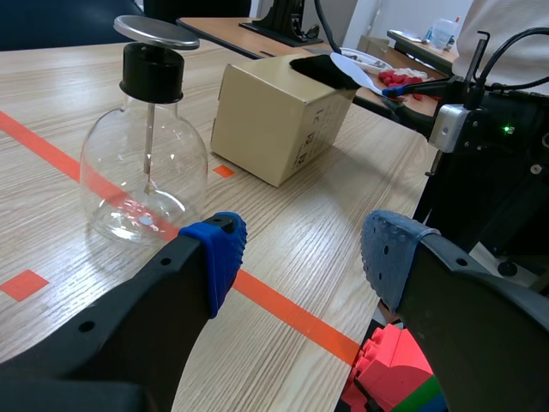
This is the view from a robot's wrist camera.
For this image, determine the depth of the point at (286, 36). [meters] 1.005 meters.
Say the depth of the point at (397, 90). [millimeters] 409 millimeters.
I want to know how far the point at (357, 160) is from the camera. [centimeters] 49.3 centimeters.
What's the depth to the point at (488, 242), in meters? 1.768 meters.
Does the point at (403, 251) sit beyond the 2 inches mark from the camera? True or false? True.
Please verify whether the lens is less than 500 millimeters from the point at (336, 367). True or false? True.
